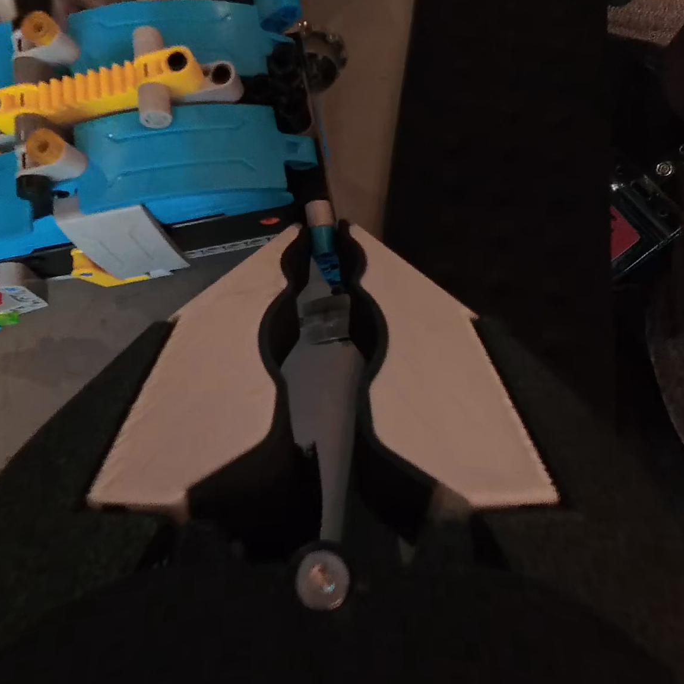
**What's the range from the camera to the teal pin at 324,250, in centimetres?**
13.2

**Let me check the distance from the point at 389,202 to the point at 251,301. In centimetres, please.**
13.9

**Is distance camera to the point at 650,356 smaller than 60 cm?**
Yes.

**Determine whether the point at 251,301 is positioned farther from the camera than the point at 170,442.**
Yes.

